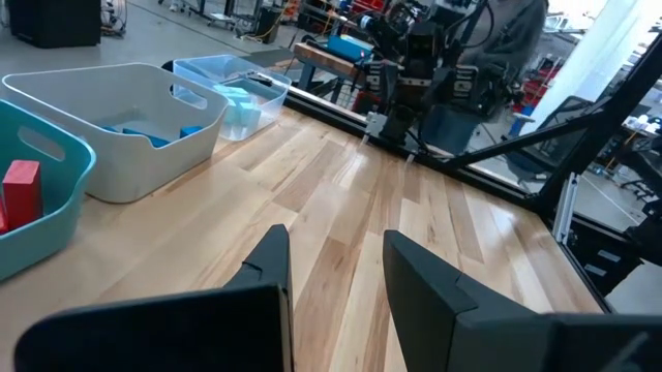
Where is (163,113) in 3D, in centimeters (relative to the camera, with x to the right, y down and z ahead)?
(-23.7, -10.6, 46.6)

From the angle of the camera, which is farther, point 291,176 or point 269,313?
point 291,176

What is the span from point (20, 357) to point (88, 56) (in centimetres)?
328.0

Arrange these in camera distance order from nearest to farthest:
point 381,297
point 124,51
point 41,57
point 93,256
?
point 93,256 < point 381,297 < point 41,57 < point 124,51

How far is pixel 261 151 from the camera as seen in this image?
529mm

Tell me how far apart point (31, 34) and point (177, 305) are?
3.31 meters

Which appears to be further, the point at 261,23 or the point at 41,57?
the point at 261,23

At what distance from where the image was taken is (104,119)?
0.42 meters

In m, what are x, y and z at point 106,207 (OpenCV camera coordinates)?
(-0.216, 0.017, 0.316)

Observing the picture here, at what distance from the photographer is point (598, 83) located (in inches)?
130.27

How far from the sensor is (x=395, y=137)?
73.7 centimetres

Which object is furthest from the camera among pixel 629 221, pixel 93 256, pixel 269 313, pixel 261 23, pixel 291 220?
pixel 261 23

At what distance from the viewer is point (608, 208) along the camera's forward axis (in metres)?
3.50

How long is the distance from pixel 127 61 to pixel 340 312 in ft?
10.41

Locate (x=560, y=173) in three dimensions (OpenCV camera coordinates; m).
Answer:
(0.466, -0.033, 0.682)

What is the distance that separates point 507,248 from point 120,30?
12.307 feet

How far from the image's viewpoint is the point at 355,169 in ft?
1.93

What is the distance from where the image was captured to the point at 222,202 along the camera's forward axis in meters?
0.39

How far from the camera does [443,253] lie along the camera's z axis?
0.46 meters

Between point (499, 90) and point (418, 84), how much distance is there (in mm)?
135

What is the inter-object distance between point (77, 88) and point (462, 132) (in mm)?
654

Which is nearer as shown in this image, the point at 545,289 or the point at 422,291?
the point at 422,291

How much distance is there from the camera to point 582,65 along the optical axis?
332.7 centimetres
